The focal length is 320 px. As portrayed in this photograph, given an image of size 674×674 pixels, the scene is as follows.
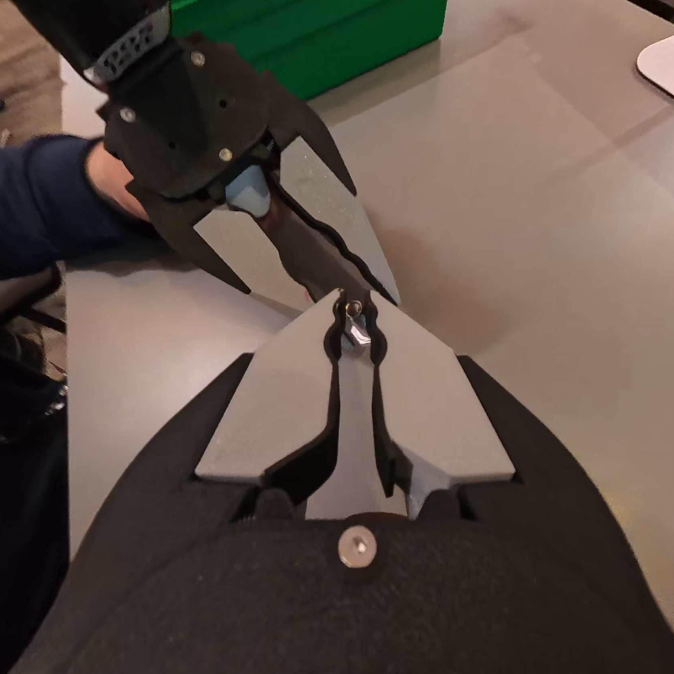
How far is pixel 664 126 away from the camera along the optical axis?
0.22m

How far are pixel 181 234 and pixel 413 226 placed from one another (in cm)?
15.9

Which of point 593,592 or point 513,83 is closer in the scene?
point 593,592

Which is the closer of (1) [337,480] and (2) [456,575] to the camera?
(2) [456,575]

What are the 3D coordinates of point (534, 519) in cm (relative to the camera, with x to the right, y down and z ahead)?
(3.5, 3.2, 5.6)

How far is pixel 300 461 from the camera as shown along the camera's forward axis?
68 millimetres

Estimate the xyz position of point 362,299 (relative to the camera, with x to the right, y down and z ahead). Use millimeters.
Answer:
(19, -27, 225)

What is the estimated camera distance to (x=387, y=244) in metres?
0.24

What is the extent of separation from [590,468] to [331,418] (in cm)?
16.2

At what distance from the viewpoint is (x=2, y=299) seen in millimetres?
400

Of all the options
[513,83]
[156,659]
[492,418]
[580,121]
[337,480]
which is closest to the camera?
[156,659]

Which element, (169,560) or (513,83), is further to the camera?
(513,83)

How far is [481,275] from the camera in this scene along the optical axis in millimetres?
212

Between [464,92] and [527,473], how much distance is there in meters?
0.34

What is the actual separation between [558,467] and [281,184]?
0.16m

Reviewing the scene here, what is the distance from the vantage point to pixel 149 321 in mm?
258

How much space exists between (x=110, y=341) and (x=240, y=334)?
106 mm

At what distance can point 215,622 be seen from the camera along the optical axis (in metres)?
0.04

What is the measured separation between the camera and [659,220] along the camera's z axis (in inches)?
7.81

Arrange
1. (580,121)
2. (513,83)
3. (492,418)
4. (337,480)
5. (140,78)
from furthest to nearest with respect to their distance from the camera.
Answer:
(513,83) > (580,121) > (337,480) > (140,78) > (492,418)

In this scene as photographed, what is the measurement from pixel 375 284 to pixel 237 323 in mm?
114

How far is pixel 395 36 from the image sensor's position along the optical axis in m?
0.30

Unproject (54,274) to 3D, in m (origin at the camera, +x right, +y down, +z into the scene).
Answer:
(-0.329, -0.075, 0.400)
